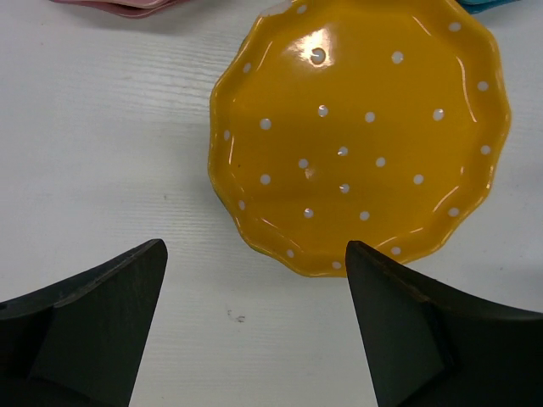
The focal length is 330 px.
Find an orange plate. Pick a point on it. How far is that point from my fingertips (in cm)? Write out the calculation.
Where the fingertips would meet: pixel (255, 246), depth: about 14.9 cm
Orange plate: pixel (361, 114), depth: about 21.7 cm
Forward = object depth - fingertip depth = 21.7 - 14.9 = 6.8 cm
Right of the fingertips: about 6.7 cm
Down from the fingertips: about -7.9 cm
Distance = sqrt(forward^2 + right^2 + down^2) = sqrt(6.8^2 + 6.7^2 + (-7.9)^2) = 12.4 cm
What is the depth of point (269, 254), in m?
0.233
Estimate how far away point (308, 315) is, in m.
0.283
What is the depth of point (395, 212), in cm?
24.1
